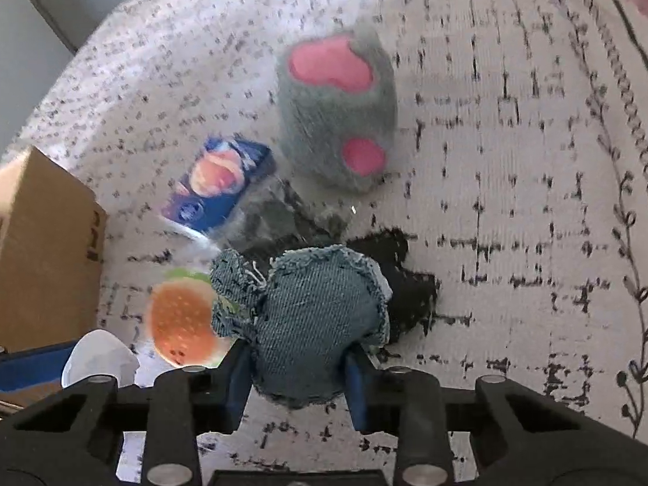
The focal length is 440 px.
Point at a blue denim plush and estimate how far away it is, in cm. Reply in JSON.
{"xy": [319, 302], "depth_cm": 12.9}
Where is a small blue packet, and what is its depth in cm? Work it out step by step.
Pixel: (203, 199)
Endpoints: (175, 224), (252, 141)
Apparent span = √((252 − 175)² + (224 − 141)²) = 113 px
Real span ≈ 7.3 cm
Depth = focal length × real span ÷ apparent span = 440 × 7.3 ÷ 113 = 28.4 cm
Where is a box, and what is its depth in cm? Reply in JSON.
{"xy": [12, 275], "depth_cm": 23.1}
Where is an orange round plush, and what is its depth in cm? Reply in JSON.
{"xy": [184, 335], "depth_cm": 20.8}
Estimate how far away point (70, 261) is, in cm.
28.7
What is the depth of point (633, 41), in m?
0.239
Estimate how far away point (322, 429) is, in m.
0.190
